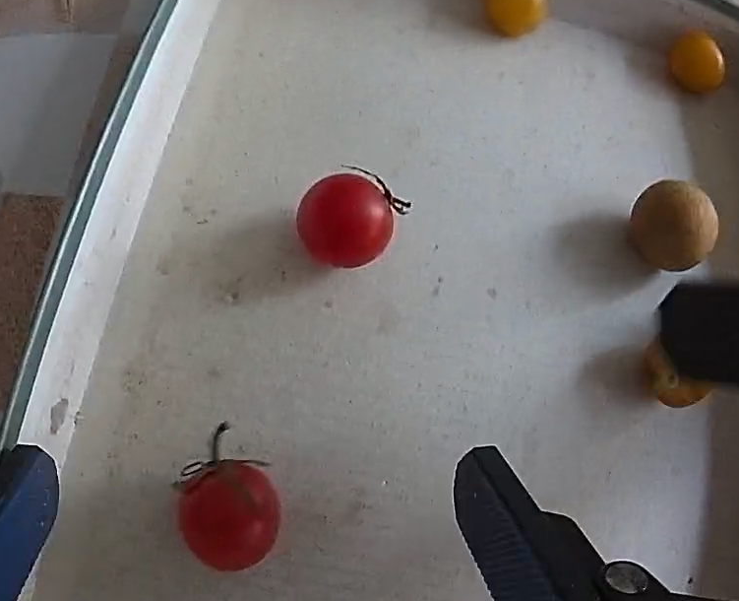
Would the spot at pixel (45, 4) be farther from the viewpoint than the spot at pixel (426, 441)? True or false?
True

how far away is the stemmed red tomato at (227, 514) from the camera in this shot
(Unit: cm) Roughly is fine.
11cm

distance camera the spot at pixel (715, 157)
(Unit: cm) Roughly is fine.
19cm

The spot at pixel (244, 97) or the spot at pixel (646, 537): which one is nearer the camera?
The spot at pixel (646, 537)

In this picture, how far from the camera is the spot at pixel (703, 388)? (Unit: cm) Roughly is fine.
14cm

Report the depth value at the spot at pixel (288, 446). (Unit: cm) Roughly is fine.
14cm

